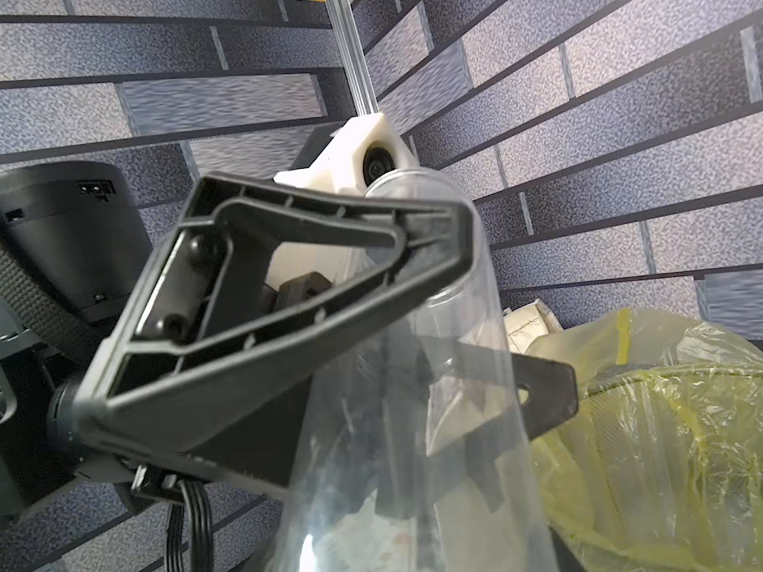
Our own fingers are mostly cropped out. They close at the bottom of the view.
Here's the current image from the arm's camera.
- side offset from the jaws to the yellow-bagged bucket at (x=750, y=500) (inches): 11 right
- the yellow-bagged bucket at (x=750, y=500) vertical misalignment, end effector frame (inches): 8 down
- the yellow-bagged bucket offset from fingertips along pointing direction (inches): 7
